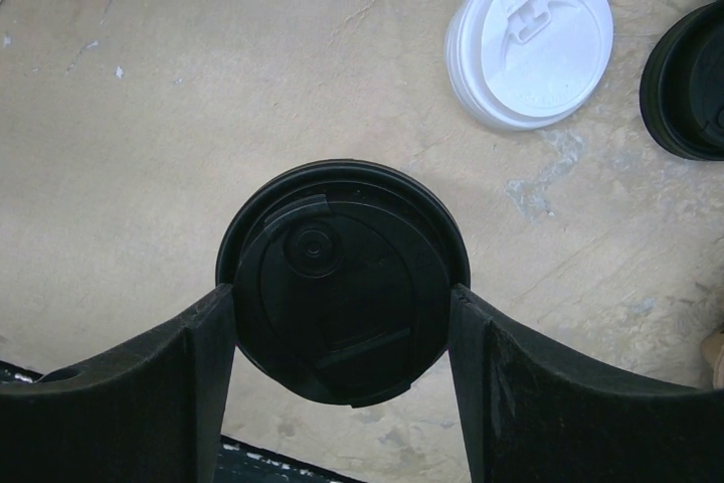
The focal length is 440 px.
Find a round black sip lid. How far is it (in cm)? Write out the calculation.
Pixel: (343, 262)
Endpoints: (297, 393), (381, 166)
Span in the image = sqrt((381 - 297)**2 + (393 - 166)**2) = 242 px
Actual span ~ 8.2 cm
Depth = focal length * actual span / span in the image = 440 * 8.2 / 242 = 14.9 cm
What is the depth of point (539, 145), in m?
0.271
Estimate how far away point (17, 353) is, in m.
0.325
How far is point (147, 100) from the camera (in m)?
0.273
